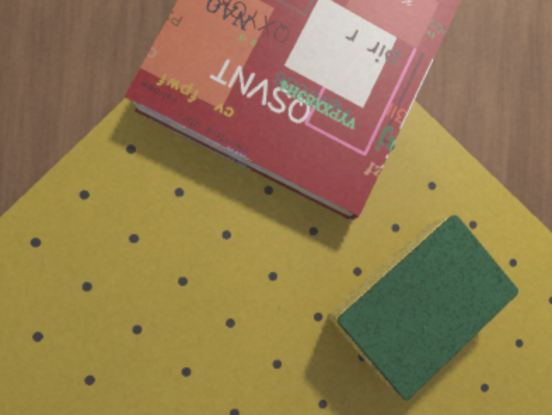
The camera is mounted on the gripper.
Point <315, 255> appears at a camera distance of 30cm.
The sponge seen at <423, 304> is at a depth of 26cm.
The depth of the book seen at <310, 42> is 30cm.
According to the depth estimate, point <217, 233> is 30cm from the camera.
